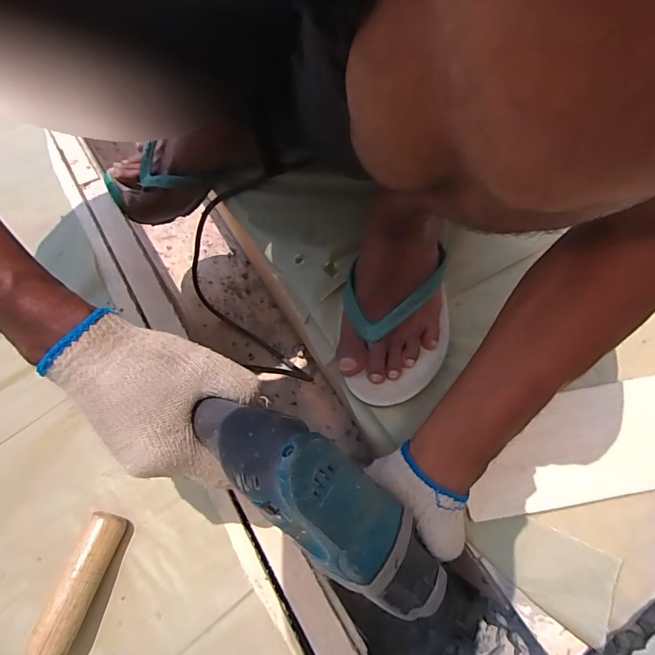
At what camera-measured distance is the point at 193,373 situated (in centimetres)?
28.5

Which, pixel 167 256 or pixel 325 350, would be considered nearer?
pixel 325 350

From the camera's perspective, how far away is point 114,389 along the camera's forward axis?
0.27 m

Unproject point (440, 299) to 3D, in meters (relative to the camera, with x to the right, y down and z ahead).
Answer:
(0.123, -0.030, 0.461)

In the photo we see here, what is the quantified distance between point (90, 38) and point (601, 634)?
0.68 meters

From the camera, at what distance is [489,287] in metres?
0.47

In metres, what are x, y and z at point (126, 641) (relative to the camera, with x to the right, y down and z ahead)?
(-0.173, 0.270, 0.363)

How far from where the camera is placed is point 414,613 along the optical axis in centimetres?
36.6

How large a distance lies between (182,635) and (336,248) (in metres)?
0.40

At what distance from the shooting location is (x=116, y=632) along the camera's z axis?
366 millimetres

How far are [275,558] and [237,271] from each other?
1.645 feet

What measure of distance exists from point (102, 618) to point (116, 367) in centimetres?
25.5

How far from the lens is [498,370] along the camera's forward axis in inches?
13.02

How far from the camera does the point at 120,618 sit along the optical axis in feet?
1.22

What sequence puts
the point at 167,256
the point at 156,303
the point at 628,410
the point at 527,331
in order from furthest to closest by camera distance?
the point at 167,256
the point at 156,303
the point at 628,410
the point at 527,331

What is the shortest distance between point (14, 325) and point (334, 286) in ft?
1.03

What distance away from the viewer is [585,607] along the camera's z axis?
1.168 feet

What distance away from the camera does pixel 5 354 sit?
46.1cm

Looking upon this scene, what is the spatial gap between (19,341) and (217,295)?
0.48m

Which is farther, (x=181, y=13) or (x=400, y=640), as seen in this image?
(x=400, y=640)

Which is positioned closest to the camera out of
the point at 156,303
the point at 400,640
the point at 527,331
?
the point at 527,331

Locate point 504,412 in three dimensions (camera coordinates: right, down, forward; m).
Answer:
(0.139, 0.067, 0.331)

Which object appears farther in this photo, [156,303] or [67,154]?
[67,154]
